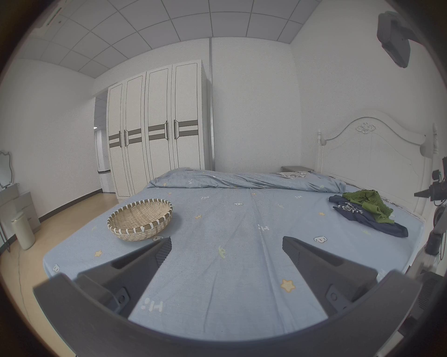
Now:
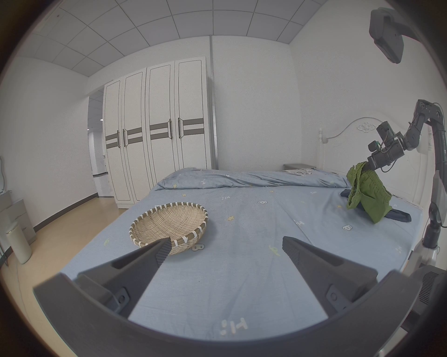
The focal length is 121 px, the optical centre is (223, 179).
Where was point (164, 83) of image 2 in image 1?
[161, 86]
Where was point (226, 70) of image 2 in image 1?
[225, 71]
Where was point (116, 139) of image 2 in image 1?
[118, 139]
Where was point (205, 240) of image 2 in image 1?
[167, 233]
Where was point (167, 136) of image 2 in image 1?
[164, 137]
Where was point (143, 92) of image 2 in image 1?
[143, 95]
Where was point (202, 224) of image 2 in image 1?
[161, 218]
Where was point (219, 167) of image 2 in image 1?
[215, 168]
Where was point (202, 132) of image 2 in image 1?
[197, 133]
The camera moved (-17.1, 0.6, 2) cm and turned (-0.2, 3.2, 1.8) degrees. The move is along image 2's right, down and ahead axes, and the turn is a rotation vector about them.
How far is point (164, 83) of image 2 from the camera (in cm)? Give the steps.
In image 1: (161, 86)
Lens distortion: too large to triangulate
Depth ≈ 114.6 cm
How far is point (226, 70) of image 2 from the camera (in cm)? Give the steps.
In image 1: (225, 71)
Lens distortion: too large to triangulate
Depth ≈ 156.5 cm
